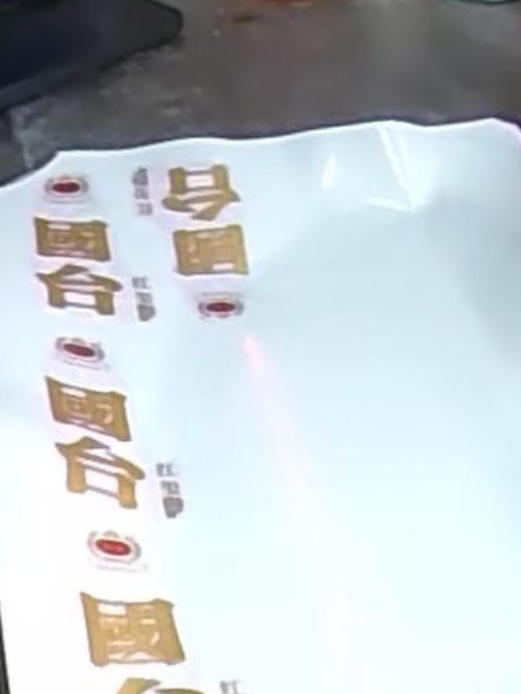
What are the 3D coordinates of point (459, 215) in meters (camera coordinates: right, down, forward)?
(0.091, -0.059, 0.507)

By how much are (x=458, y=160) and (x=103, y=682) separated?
1.049 feet

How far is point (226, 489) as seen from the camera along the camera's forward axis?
1.294ft

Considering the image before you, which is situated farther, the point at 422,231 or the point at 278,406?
the point at 422,231

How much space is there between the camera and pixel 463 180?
523 mm

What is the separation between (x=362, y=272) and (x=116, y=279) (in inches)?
4.19

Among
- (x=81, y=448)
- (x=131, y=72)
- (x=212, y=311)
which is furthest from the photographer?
(x=131, y=72)

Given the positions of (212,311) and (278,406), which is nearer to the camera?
(278,406)

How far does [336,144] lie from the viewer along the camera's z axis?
53.0cm

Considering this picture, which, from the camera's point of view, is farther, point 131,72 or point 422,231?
point 131,72

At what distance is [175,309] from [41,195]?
3.35 inches

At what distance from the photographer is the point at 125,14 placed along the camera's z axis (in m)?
0.68

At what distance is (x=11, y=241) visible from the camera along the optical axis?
0.47 m

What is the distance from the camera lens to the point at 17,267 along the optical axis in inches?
17.95

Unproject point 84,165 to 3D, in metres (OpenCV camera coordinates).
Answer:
(-0.080, -0.081, 0.519)

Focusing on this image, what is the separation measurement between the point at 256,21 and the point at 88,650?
0.47 meters

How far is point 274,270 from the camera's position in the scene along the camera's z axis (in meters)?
0.49

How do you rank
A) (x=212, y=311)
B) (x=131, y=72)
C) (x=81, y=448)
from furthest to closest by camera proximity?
(x=131, y=72), (x=212, y=311), (x=81, y=448)

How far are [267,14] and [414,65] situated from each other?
10.2 cm

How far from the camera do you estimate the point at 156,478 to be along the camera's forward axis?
39.3cm

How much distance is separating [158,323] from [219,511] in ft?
0.34

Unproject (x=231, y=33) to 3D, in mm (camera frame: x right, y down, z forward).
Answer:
(-16, -183, 677)

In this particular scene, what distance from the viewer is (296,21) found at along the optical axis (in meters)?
0.69
